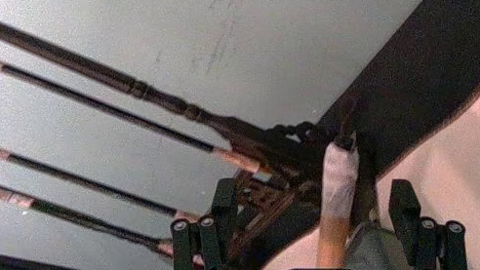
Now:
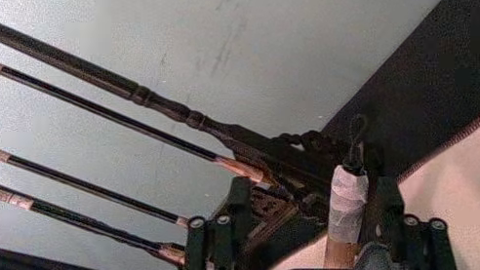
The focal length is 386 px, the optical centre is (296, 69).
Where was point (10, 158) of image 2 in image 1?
[10, 156]
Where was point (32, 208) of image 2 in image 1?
[32, 206]
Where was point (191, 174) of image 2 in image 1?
[189, 171]
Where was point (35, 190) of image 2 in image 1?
[35, 188]
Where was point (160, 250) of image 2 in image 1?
[159, 246]
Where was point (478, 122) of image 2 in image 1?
[464, 106]
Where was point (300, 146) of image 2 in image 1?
[295, 137]
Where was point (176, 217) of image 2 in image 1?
[174, 211]
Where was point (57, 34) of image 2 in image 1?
[53, 34]
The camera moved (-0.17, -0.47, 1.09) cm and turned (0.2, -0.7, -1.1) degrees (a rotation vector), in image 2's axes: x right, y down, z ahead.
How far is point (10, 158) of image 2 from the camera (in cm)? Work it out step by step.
In image 1: (10, 156)
Lens distortion: small
With the camera's turn undone = (10, 156) rotated by (-0.2, 0.7, 1.1) degrees = (15, 151)
Parallax in y = 151 − 158 = -7 px, too small to triangulate
Estimated depth ≈ 32.8 cm
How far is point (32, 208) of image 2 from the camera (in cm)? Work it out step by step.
In image 1: (32, 206)
Lens distortion: small
With the camera's turn undone = (32, 206) rotated by (-0.2, 0.7, 1.1) degrees = (36, 201)
Parallax in y = 201 − 208 = -7 px, too small to triangulate
Estimated depth ≈ 38.6 cm
